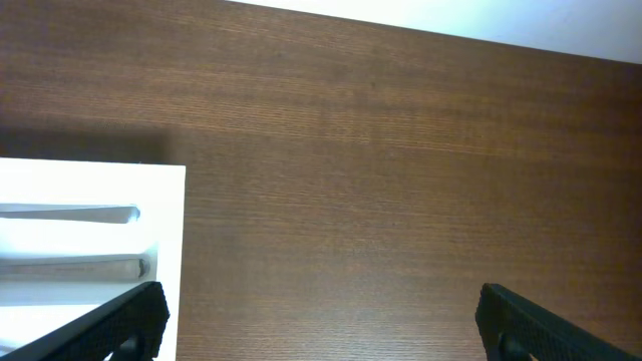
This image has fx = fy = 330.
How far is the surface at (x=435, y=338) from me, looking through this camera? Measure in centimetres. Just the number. 34.4
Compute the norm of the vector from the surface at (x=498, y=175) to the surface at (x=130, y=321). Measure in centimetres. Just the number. 40.2
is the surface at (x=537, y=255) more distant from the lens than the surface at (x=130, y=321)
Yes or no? Yes.
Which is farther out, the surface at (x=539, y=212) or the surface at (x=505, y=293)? surface at (x=539, y=212)
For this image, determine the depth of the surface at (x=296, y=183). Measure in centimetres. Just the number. 34.4
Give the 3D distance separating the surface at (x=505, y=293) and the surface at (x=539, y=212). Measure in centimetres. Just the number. 37.2
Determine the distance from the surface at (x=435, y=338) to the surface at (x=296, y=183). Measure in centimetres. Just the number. 22.2
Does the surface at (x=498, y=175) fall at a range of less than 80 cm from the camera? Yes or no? Yes.
